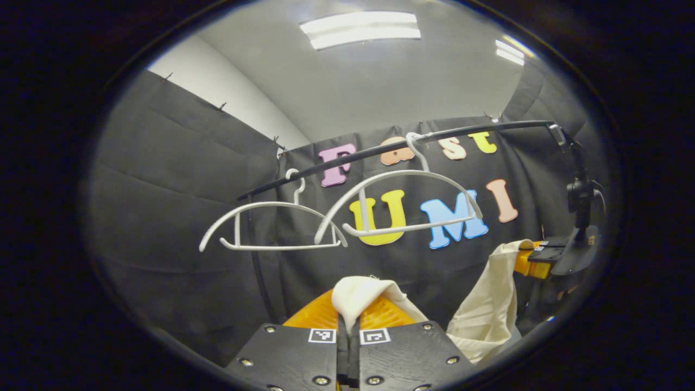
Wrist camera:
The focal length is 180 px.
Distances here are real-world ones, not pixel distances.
(1) What's the spatial distance between pixel (479, 198) and pixel (466, 175)?
Solution: I get 17.9 centimeters.
(2) Give me the depth of pixel (403, 117).
Solution: Pixel (403, 117) sits about 235.8 centimeters away.
(3) For pixel (479, 198) and pixel (366, 81), whose distance to the camera is larger?
Solution: Pixel (366, 81).
